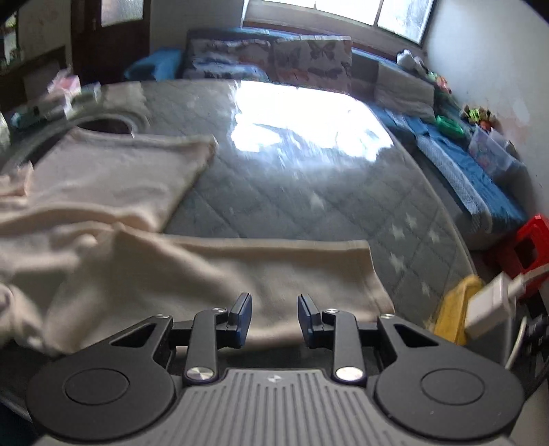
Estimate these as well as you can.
[request] Give me the depth of the spot at pixel column 328, row 113. Use m. Roughly is fine.
[reply] The camera is 0.48m from the spot at pixel column 328, row 113.
[request] What's the depth of the spot at pixel column 106, row 235 in this frame? Use m. Roughly is fine.
[reply] 0.19m.
[request] In terms of depth, which comes first from the camera: the spot at pixel column 425, row 265 or the spot at pixel column 467, row 293?
[reply] Looks like the spot at pixel column 467, row 293.
[request] what depth is the spot at pixel column 241, row 97 at
Use m. Roughly is fine.
[reply] 0.47m, roughly.
[request] Quick one: depth of the spot at pixel column 60, row 243? Use m. Roughly is fine.
[reply] I'd estimate 0.18m.
